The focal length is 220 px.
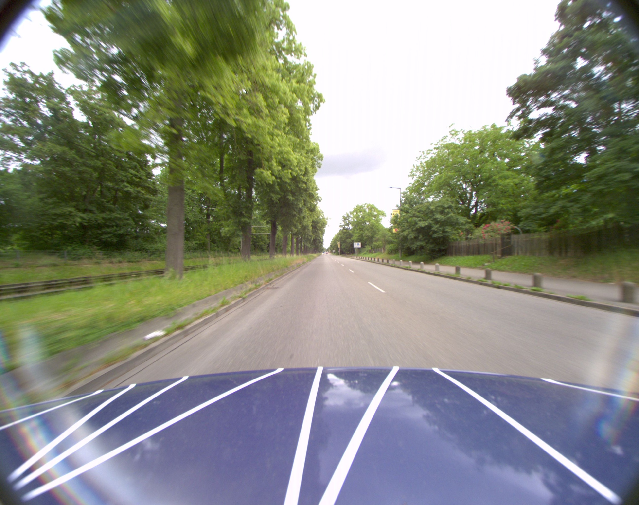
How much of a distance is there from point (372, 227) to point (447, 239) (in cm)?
4789

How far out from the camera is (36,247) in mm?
17098

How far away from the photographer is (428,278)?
561 inches

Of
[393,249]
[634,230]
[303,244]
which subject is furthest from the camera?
[303,244]

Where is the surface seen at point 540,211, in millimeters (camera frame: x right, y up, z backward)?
(11148, 2206, -11397)

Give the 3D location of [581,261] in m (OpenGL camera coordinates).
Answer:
(13.00, -0.33, -11.20)

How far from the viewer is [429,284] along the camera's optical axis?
11.3 m

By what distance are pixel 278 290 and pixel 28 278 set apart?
48.2ft

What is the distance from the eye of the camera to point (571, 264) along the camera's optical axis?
11.3 m

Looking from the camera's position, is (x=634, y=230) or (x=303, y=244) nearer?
(x=634, y=230)

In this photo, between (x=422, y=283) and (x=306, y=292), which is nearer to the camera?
(x=306, y=292)

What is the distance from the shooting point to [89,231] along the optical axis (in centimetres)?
1841

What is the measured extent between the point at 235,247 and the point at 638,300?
51.9 meters

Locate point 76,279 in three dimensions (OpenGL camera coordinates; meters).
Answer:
(-15.77, -1.56, -14.46)

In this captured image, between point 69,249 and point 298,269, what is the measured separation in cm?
1819

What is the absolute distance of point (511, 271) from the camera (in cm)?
1379

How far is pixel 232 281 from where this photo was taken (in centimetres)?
827

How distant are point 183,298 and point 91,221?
67.4ft

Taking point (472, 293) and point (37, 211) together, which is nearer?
point (472, 293)

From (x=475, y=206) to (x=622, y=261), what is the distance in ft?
78.3

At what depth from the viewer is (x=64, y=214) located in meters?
16.5

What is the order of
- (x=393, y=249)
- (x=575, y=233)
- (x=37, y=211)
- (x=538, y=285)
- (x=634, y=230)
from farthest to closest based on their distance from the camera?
(x=393, y=249) > (x=37, y=211) > (x=575, y=233) > (x=634, y=230) > (x=538, y=285)

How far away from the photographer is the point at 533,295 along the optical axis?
7.81 metres
